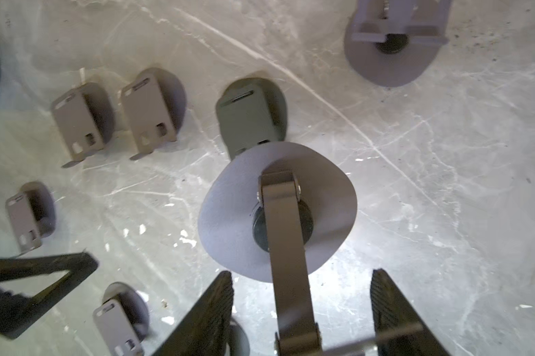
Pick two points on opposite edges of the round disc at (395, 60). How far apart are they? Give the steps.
Actual span ≈ 7.7 cm
Opposite edges: (344, 46), (425, 69)
Span in the image = √((425 - 344)² + (69 - 46)²) = 84 px
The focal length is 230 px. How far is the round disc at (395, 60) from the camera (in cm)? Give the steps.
Depth = focal length · actual span / span in the image = 230 · 7.7 / 84 = 21.1 cm
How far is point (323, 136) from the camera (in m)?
0.24
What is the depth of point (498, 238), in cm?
20.8
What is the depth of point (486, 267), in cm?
21.2
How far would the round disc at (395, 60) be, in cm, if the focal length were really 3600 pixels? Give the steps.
Depth = focal length · actual span / span in the image = 3600 · 7.7 / 84 = 330.0 cm
